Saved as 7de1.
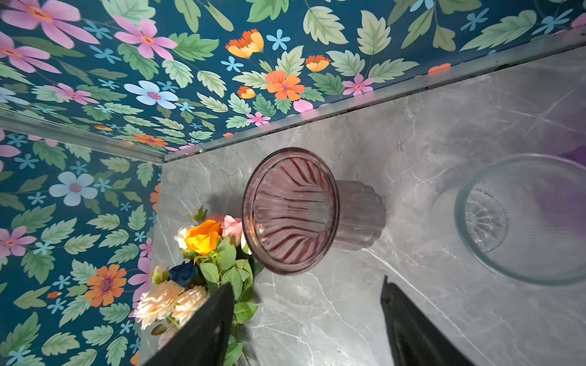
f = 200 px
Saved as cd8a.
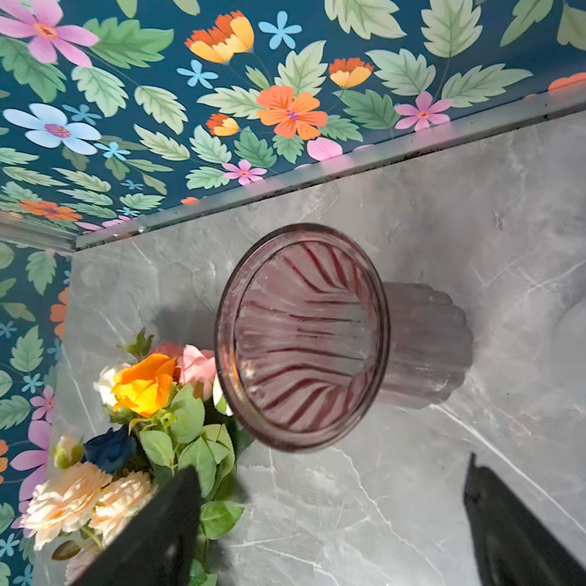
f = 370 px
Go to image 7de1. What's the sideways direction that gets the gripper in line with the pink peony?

left

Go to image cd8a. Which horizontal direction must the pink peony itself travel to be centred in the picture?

right

